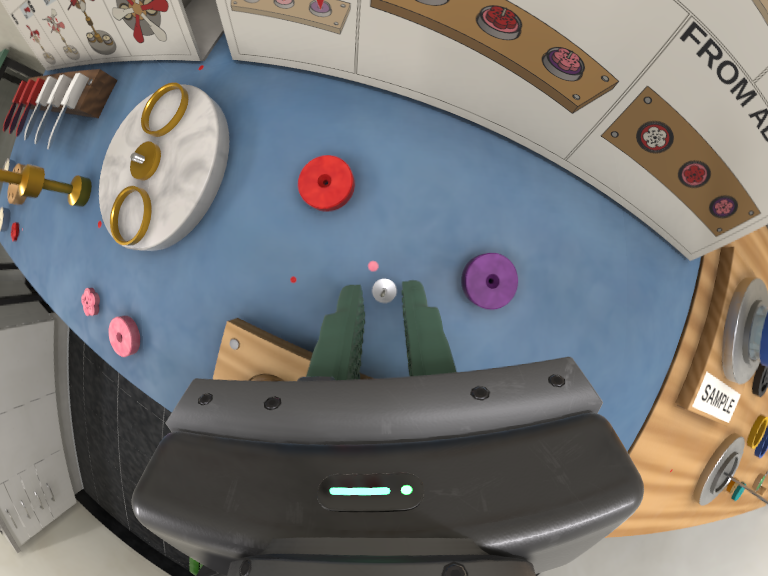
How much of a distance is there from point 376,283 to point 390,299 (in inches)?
0.52

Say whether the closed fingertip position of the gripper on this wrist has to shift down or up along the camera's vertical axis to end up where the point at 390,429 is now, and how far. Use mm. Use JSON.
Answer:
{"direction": "down", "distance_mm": 24}

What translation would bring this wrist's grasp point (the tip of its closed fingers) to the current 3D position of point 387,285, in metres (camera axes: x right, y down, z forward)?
(0.003, -0.007, 0.026)

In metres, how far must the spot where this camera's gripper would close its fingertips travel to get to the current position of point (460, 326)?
0.059

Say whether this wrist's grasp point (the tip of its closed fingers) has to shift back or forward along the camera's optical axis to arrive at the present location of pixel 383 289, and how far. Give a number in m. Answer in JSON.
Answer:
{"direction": "forward", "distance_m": 0.024}

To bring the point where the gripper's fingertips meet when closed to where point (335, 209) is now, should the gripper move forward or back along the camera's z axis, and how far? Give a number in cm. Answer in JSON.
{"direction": "forward", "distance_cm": 2.3}

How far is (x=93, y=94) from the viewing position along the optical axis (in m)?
0.168

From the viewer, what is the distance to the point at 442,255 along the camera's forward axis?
0.189 meters

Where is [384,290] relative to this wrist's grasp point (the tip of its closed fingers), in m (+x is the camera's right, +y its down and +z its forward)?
(0.001, -0.004, 0.016)

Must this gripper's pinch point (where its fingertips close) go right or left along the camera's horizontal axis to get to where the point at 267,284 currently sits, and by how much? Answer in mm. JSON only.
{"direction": "left", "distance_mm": 76}

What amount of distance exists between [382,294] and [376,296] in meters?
0.032

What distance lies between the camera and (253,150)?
0.189 meters

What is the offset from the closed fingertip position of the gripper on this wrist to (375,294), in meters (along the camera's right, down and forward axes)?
(-0.005, -0.002, 0.027)

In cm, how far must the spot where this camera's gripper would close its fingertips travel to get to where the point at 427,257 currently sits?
4.5

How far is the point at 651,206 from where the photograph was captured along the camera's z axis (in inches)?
6.29

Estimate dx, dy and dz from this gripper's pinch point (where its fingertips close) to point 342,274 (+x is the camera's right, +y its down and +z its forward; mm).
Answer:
(-25, -14, 28)

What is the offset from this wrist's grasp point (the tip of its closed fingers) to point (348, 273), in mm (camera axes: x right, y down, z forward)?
(-22, -15, 28)

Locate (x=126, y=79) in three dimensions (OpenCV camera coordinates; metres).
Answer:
(-0.265, -0.215, 0.187)

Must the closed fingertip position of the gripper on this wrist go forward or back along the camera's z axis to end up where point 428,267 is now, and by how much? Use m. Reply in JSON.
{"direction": "forward", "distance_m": 0.026}
